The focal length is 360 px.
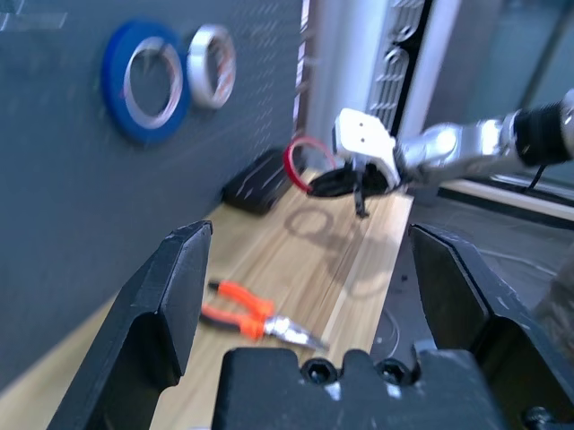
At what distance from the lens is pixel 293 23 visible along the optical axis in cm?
66.0

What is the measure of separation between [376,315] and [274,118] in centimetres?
43.7

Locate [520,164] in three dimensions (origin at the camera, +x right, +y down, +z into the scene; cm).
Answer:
(25.5, -5.6, 37.7)

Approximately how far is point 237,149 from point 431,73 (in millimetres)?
609

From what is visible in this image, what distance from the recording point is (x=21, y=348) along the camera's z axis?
12.58 inches

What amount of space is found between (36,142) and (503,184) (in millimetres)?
1990

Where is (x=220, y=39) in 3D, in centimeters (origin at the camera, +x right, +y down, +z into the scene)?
(-7.9, -21.8, 43.6)

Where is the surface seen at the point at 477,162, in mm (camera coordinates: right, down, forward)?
(212, -58, 385)

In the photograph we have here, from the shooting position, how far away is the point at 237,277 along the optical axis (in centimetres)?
45.5

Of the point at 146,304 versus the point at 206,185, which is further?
the point at 206,185

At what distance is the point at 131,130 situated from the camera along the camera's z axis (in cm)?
34.8

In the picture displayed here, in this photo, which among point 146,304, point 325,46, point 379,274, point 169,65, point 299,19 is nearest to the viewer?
point 146,304

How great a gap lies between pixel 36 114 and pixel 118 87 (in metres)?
0.073

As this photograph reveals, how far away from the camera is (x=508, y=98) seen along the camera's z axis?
65.73 inches

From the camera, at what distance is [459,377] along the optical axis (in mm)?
61

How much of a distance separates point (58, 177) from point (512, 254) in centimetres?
172.3

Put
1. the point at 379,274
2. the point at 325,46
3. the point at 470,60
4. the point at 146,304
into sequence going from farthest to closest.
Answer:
the point at 470,60, the point at 325,46, the point at 379,274, the point at 146,304

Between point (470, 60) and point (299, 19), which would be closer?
point (299, 19)

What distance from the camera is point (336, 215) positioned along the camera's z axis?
1.934ft

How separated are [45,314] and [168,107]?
0.243m

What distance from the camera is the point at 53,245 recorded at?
31.8cm

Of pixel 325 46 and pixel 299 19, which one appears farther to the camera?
pixel 325 46

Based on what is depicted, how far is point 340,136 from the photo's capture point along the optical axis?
0.375 m
